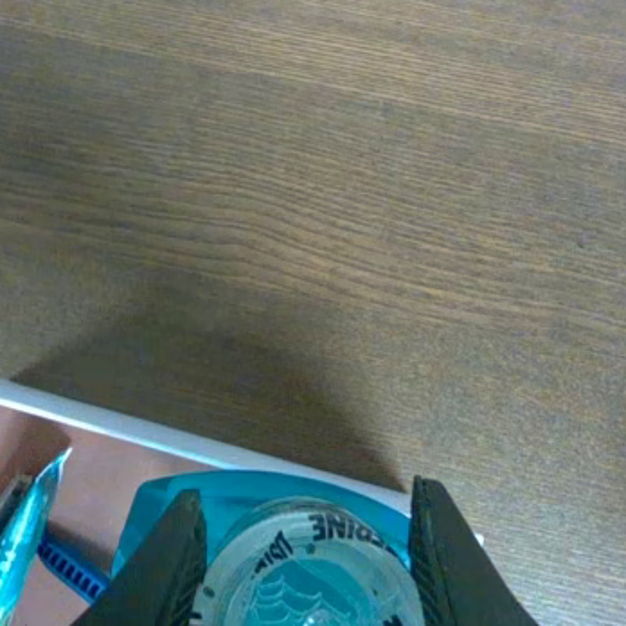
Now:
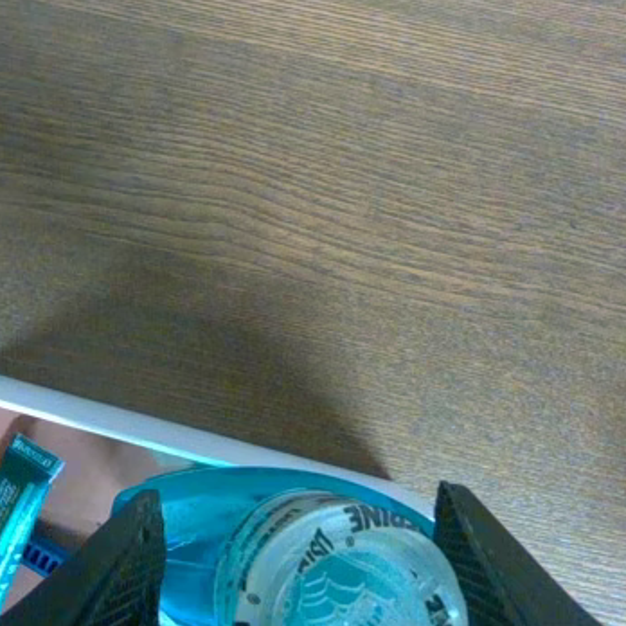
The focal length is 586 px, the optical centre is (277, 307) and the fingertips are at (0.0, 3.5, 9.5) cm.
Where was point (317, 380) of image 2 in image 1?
[334, 394]
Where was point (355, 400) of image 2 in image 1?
[370, 413]
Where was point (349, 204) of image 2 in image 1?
[364, 226]
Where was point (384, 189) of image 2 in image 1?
[397, 212]
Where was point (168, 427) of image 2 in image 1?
[191, 436]
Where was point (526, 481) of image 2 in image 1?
[537, 492]
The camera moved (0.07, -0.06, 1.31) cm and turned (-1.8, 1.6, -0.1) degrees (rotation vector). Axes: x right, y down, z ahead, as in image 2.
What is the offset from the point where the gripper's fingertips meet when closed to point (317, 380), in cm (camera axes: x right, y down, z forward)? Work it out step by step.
In image 1: (334, 394)
Lens distortion: small
With the camera's turn undone = (334, 394) rotated by (1.8, -1.6, 0.1) degrees = (317, 375)
Shift in y = 375 - 380 = -5 px, too small to triangulate
Estimated depth ≈ 25.8 cm
Right of the camera = (x - centre x) * depth / focal length = (317 - 277) * 25.8 / 586 = 1.8 cm
Down from the camera = (y - centre y) * depth / focal length = (380 - 307) * 25.8 / 586 = 3.2 cm
From the fingertips = (right, down, depth) - fingertips = (1.8, 3.2, 25.8) - (0.0, 3.5, 9.5) = (1.8, -0.3, 16.3) cm
Between the fingers? no
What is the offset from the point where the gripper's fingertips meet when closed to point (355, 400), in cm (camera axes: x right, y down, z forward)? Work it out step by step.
In image 1: (370, 413)
Lens distortion: small
With the camera's turn undone = (370, 413) rotated by (1.8, -1.6, 0.1) degrees = (353, 394)
Shift in y = 394 - 400 = -6 px, too small to triangulate
Estimated depth ≈ 25.8 cm
Right of the camera = (x - centre x) * depth / focal length = (355 - 277) * 25.8 / 586 = 3.4 cm
Down from the camera = (y - centre y) * depth / focal length = (400 - 307) * 25.8 / 586 = 4.1 cm
From the fingertips = (right, down, depth) - fingertips = (3.4, 4.1, 25.8) - (0.0, 3.5, 9.5) = (3.4, 0.6, 16.3) cm
Between the fingers? no
